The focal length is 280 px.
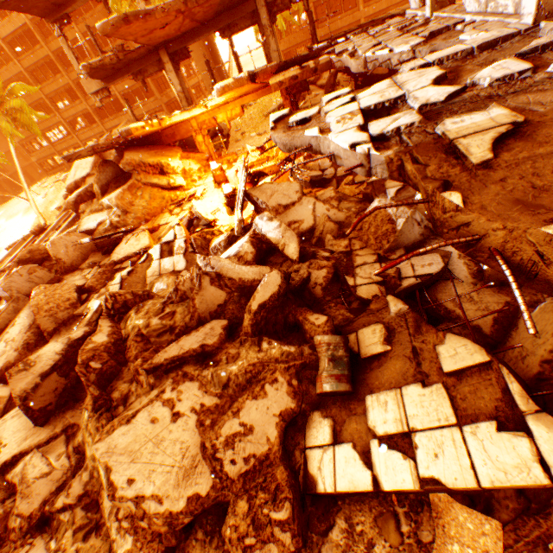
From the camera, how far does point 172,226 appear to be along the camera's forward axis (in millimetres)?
11516

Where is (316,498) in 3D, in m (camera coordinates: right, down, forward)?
(0.56, 3.12, 3.87)

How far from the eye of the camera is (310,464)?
400 cm

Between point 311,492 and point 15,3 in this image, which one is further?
point 15,3

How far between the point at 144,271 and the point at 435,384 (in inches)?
355

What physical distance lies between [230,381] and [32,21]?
4883cm

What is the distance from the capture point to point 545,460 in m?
2.36

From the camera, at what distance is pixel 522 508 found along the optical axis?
3441 millimetres

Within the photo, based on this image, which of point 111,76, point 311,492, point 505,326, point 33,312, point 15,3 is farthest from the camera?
point 111,76

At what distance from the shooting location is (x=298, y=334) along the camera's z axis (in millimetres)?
5375

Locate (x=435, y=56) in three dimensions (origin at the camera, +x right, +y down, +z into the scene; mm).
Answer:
(2433, -3374, 4242)

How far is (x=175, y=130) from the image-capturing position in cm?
1491

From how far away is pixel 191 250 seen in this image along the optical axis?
8.89 m

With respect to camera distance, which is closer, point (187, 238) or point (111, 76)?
point (187, 238)

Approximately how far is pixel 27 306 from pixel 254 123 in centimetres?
1738

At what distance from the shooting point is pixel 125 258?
36.1 feet

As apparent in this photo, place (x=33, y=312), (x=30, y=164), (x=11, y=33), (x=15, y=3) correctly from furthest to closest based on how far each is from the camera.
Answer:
(x=30, y=164), (x=11, y=33), (x=15, y=3), (x=33, y=312)

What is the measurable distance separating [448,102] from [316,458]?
4.82 m

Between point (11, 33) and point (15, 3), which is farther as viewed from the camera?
point (11, 33)

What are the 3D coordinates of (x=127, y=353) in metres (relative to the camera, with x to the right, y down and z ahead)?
(-2.98, 1.55, 5.53)

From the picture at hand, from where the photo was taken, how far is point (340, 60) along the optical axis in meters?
8.12

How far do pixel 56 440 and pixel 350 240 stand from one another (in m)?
7.61

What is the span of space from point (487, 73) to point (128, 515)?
24.7ft
